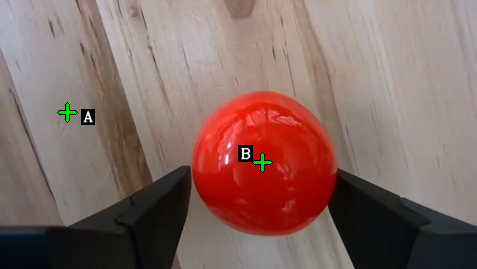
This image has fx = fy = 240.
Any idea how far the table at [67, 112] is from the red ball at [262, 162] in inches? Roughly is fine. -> 4
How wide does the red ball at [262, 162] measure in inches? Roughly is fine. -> 2
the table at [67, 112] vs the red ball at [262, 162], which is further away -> table
